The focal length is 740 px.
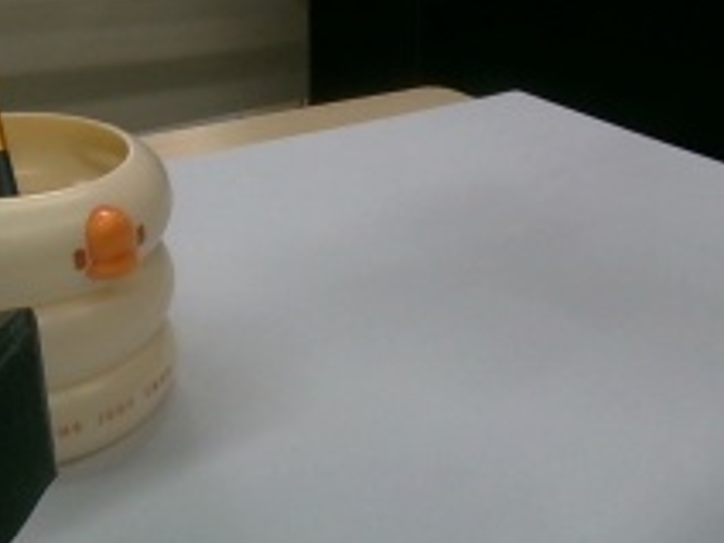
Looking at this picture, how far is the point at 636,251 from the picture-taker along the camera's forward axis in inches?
17.36

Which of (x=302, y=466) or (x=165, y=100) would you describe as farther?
(x=165, y=100)

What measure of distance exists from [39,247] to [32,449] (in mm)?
137

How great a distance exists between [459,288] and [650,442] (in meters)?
0.126

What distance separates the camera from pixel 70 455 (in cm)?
24.3

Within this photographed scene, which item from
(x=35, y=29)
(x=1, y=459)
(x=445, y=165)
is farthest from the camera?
(x=35, y=29)

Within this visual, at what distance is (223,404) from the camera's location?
288 mm

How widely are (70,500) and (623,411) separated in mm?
216

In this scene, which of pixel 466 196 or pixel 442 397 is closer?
pixel 442 397

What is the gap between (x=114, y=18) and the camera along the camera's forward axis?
157.0 cm

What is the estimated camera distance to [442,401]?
11.91 inches

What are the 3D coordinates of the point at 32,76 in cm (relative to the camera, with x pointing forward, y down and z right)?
(149.8, -40.0, -67.8)

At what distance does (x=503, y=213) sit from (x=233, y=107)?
1.536 metres

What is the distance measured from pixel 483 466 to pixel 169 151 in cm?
38.6

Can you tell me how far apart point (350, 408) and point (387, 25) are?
1375 mm

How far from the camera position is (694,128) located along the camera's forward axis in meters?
1.100

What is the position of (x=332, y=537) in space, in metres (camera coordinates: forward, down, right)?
(0.237, 0.086, -0.010)

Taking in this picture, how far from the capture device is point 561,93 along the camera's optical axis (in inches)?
51.27

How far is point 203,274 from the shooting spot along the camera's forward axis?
37.2 centimetres

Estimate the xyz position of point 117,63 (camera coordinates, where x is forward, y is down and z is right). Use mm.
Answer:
(1619, -459, -540)

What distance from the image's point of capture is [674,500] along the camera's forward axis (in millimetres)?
267

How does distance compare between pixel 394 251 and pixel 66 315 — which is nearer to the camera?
pixel 66 315

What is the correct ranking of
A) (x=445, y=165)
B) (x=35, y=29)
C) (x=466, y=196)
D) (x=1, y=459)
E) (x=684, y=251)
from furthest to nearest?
(x=35, y=29)
(x=445, y=165)
(x=466, y=196)
(x=684, y=251)
(x=1, y=459)
